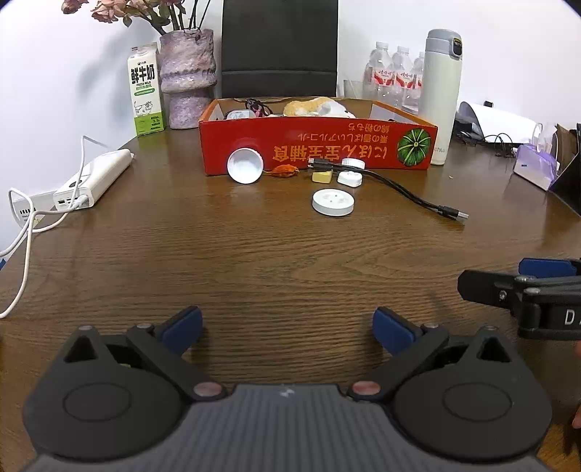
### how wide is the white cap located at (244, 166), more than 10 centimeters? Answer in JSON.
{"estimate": false}

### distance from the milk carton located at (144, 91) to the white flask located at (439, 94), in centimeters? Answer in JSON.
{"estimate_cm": 59.8}

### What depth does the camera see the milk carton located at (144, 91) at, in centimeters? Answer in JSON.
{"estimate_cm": 48.9}

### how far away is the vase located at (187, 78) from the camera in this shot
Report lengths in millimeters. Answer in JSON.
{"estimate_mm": 470}

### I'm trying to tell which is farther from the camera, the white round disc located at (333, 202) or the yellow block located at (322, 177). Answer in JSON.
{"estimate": "yellow block"}

